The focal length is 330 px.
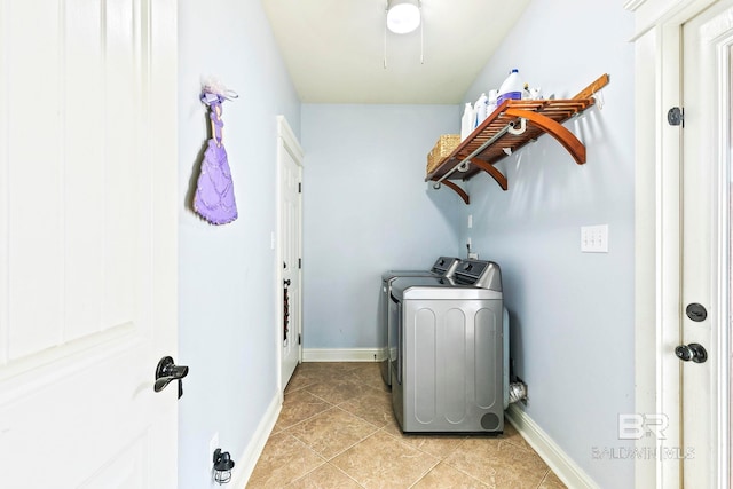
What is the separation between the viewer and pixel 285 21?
2039mm

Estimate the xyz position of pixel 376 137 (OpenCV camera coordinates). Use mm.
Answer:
(97, -1057, 3246)

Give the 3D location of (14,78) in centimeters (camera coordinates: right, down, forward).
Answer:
(-45, -21, 42)

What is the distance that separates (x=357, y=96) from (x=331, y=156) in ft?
1.98

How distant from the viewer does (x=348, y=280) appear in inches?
128

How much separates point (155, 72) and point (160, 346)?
584 mm

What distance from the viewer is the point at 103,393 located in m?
0.55

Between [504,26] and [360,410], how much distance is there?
2.71 meters

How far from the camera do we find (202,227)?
1172mm

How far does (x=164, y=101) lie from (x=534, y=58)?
1947 millimetres

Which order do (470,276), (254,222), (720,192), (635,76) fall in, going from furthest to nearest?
(470,276) > (254,222) > (635,76) > (720,192)

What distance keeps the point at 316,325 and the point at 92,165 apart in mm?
2838

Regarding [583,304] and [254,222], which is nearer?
[583,304]

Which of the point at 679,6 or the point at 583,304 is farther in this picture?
the point at 583,304

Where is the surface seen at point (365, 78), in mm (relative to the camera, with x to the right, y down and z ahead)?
(-5, -1389, 2736)

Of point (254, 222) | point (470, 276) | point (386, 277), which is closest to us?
point (254, 222)

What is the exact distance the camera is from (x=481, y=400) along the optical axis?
1.91 metres

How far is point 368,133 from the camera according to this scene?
3.24 metres

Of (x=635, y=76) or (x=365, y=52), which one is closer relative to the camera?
(x=635, y=76)

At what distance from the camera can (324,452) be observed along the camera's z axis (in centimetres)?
179

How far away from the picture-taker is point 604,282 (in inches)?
53.5

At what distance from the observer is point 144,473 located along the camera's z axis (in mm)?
666

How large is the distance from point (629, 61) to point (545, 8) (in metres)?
0.76
